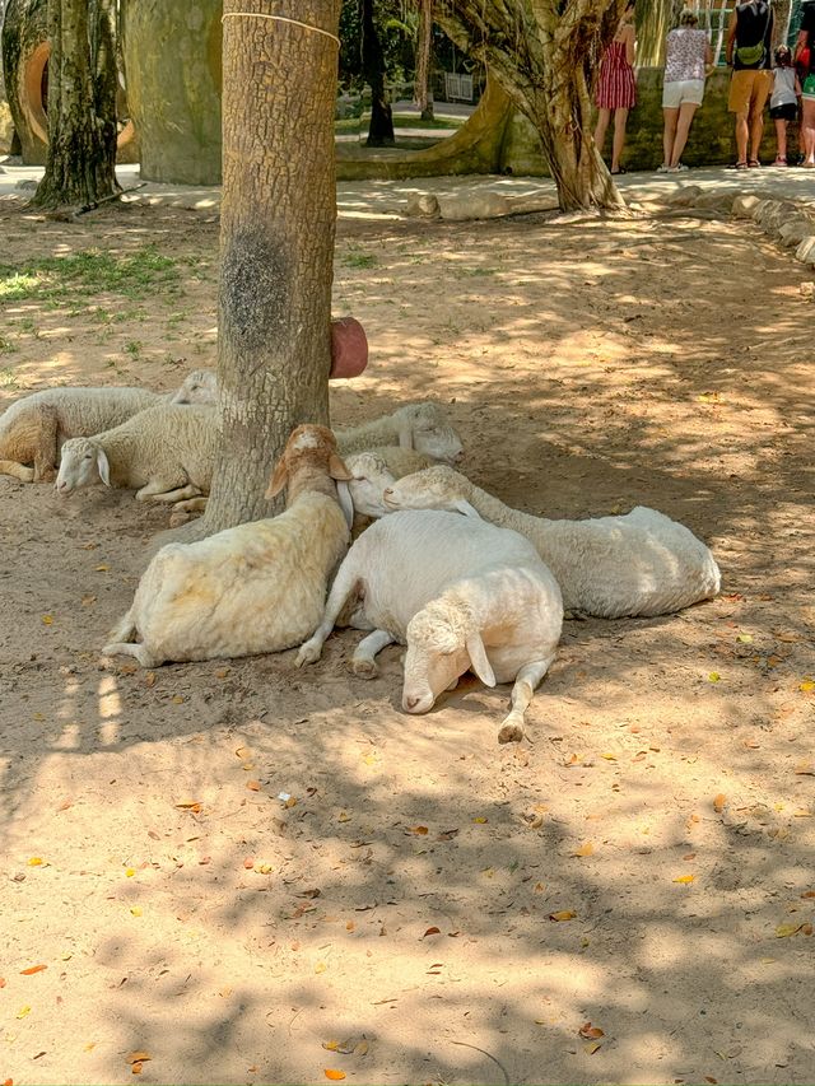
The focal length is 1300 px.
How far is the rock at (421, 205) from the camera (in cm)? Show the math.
Opposite edges: (406, 209), (440, 209)
True span ≈ 35.5 cm
Apparent span = 440 − 406 = 34 px
Distance = focal length × true span / apparent span = 1300 × 35.5 / 34 = 1357.4 cm
